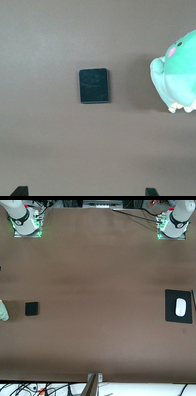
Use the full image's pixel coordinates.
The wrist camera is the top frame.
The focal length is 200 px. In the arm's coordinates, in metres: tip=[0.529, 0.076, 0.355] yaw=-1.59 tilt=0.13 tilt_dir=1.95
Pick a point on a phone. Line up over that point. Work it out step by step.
Phone: pixel (94, 85)
Spot straight below the gripper: (112, 120)
Error right in the image ~ -0.045 m
Error up in the image ~ 0.089 m
Image right, in the arm's axes = (cos(yaw), sin(yaw)) = (cos(-1.59), sin(-1.59)) = (-0.019, -1.000)
Image up, in the arm's axes = (-sin(yaw), cos(yaw)) = (1.000, -0.019)
Move = error right * image right + error up * image up = -0.045 * (-0.019, -1.000) + 0.089 * (1.000, -0.019) = (0.090, 0.043) m
New position = tip + move = (0.529, 0.076) + (0.090, 0.043) = (0.619, 0.119) m
Length of the move = sqrt(0.090**2 + 0.043**2) = 0.100 m
Lined up to begin with (within 0.02 m)? 0.100 >= 0.02, so no
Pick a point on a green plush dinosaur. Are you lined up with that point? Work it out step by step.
Green plush dinosaur: pixel (191, 70)
Spot straight below the gripper: (112, 120)
Error right in the image ~ 0.135 m
Error up in the image ~ 0.112 m
Image right, in the arm's axes = (cos(yaw), sin(yaw)) = (cos(-1.59), sin(-1.59)) = (-0.019, -1.000)
Image up, in the arm's axes = (-sin(yaw), cos(yaw)) = (1.000, -0.019)
Move = error right * image right + error up * image up = 0.135 * (-0.019, -1.000) + 0.112 * (1.000, -0.019) = (0.109, -0.137) m
New position = tip + move = (0.529, 0.076) + (0.109, -0.137) = (0.638, -0.061) m
Length of the move = sqrt(0.109**2 + (-0.137)**2) = 0.175 m
Lined up (within 0.02 m)? 0.175 >= 0.02, so no
